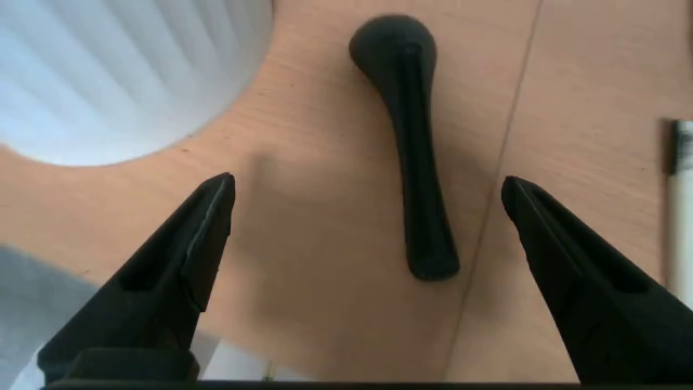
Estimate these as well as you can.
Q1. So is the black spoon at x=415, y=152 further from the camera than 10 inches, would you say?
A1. no

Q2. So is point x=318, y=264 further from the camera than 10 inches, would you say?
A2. no

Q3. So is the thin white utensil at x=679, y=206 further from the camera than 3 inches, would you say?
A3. yes

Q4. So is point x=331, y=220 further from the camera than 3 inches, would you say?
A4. yes

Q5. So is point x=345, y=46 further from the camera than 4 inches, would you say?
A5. yes

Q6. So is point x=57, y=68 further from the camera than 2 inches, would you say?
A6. yes

